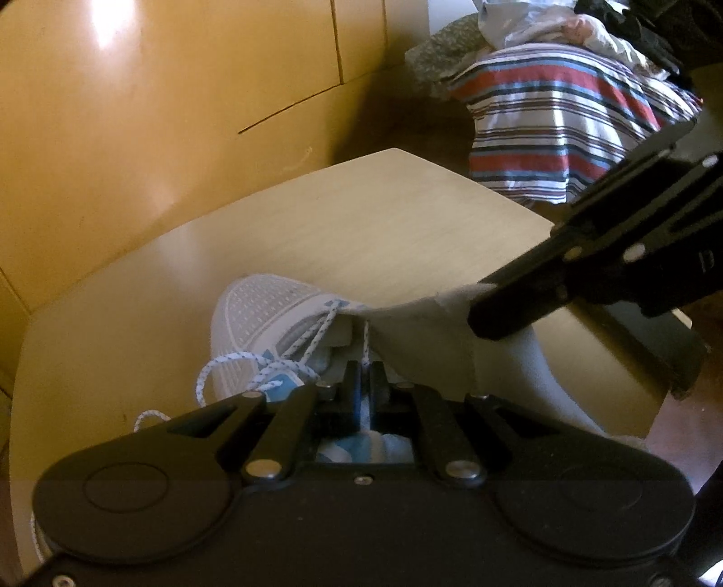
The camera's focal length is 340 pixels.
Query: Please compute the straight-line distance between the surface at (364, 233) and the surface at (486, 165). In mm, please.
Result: 340 mm
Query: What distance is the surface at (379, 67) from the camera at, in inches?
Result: 34.6 in
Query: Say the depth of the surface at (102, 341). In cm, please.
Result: 27.2 cm
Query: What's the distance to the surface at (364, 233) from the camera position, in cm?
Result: 35.5 cm
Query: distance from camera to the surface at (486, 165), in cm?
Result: 55.1 cm
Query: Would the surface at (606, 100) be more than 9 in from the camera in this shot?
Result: yes
